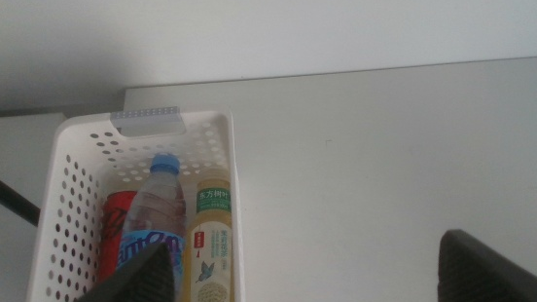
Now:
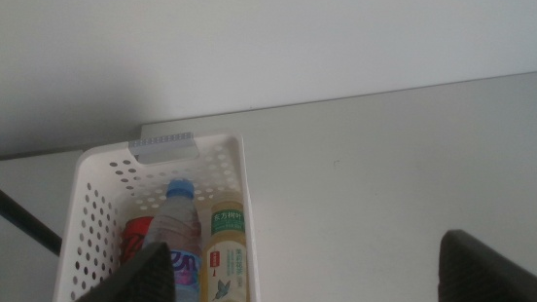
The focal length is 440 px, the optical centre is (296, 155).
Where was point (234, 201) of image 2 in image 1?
[221, 179]
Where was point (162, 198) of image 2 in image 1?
[146, 171]
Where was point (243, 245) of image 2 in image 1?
[229, 227]
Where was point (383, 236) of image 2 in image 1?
[372, 220]
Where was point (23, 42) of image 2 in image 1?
out of view
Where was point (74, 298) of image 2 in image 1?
[53, 278]
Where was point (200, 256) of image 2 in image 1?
[184, 236]
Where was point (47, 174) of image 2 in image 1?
[24, 137]
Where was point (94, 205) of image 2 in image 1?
[74, 178]
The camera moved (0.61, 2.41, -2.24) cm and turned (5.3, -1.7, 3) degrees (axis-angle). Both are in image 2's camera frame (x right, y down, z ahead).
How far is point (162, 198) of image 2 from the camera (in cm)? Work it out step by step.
Match in image 1: (146, 171)
Lens distortion: small
Without the rotation = (146, 171) rotated by (-5.3, 1.7, -3) degrees = (161, 219)
Disparity in y = 219 - 198 = 21 px
Pixels from centre = 219 - 155 = 64 px
Depth = (focal length * move down - pixels from centre * move ahead) / disparity = (440 * 2.41 - 64 * (-2.24)) / 21 = (1060.4 - (-143.36)) / 21 = 1203.76 / 21 = 57.3 cm
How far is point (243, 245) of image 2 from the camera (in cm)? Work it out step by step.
Match in image 1: (229, 227)
Lens distortion: small
Without the rotation = (229, 227) rotated by (-5.3, 1.7, -3) degrees = (246, 272)
Disparity in y = 272 - 245 = 27 px
Pixels from centre = 272 - 155 = 117 px
Depth = (focal length * move down - pixels from centre * move ahead) / disparity = (440 * 2.41 - 117 * (-2.24)) / 27 = (1060.4 - (-262.08)) / 27 = 1322.48 / 27 = 49.0 cm
